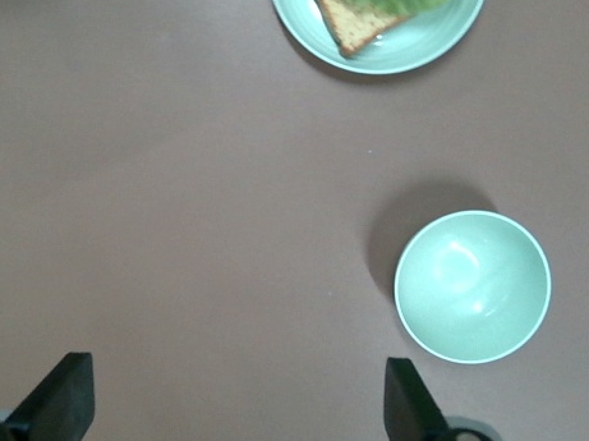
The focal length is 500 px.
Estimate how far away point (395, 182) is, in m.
0.479
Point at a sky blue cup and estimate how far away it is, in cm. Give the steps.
Pixel: (473, 276)
Edge pixels: (395, 287), (551, 287)
Size in the image = 551 − 395 = 156 px
True size ≈ 13.3 cm
Depth = focal length × true size / size in the image = 500 × 13.3 / 156 = 42.6 cm
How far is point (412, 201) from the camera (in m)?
0.480
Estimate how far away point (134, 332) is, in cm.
49.6
